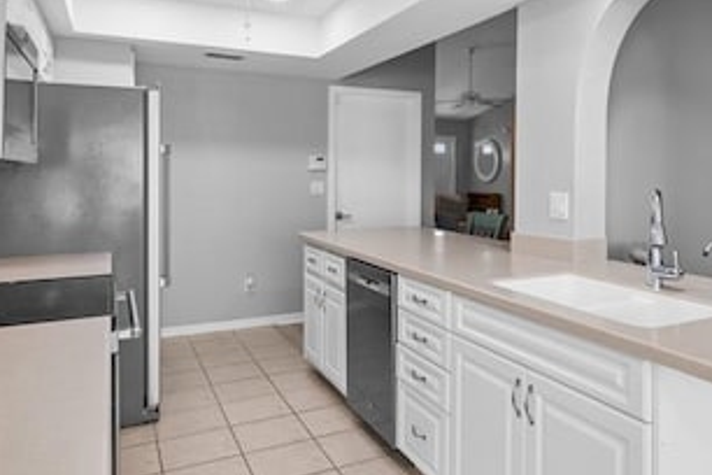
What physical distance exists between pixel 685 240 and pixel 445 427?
2141 millimetres

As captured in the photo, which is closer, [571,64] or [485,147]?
[571,64]

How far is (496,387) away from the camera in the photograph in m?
1.95

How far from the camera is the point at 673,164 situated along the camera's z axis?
3376 millimetres

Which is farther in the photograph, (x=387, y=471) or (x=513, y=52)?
(x=513, y=52)

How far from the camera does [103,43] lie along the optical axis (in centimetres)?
417

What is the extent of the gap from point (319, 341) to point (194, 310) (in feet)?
5.77

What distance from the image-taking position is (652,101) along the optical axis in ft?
10.8

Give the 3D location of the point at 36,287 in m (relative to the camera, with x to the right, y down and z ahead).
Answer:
(-1.22, 0.18, 2.61)

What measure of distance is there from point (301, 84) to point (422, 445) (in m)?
3.54

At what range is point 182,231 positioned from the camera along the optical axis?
16.5 feet

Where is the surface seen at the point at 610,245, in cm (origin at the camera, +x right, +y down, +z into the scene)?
(144, 4, 326)

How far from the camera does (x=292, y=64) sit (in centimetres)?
464

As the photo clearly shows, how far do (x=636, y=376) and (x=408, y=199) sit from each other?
13.9 ft

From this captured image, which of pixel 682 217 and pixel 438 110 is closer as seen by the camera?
pixel 682 217

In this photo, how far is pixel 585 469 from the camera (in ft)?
5.18

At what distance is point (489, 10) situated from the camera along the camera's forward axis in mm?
2952

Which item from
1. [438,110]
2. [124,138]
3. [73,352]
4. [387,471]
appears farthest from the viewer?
[438,110]

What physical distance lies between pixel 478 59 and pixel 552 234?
120 inches

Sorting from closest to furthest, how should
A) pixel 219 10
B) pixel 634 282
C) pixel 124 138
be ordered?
1. pixel 634 282
2. pixel 124 138
3. pixel 219 10

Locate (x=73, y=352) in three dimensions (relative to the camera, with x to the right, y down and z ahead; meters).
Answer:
(-0.62, 0.25, 1.51)

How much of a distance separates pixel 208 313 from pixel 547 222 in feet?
10.5

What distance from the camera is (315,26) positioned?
4.35 meters
